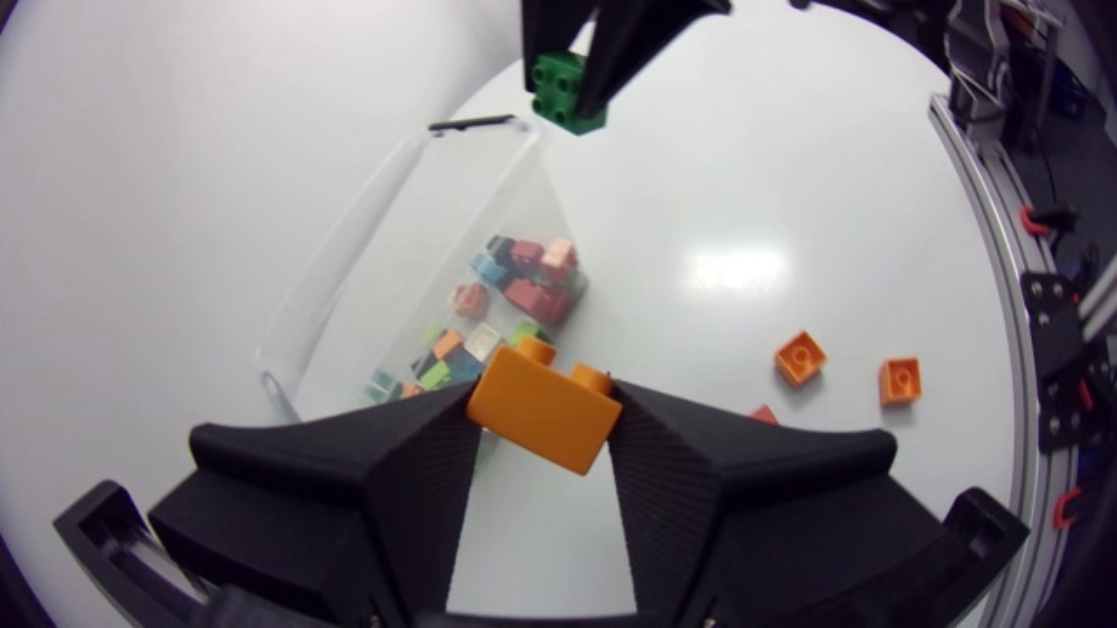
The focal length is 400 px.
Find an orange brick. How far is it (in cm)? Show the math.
Location: (548, 410)
Edge pixels: (485, 369), (607, 434)
Size in pixels = √((607 − 485)² + (434 − 369)²) = 138 px
Real size ≈ 3.1 cm
Distance from the camera = focal length × real size / size in pixels = 400 × 3.1 / 138 = 9.0 cm
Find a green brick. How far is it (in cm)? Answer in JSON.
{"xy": [555, 70], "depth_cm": 15.5}
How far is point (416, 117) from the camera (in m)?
0.752
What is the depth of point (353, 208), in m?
0.342
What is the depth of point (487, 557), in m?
0.282
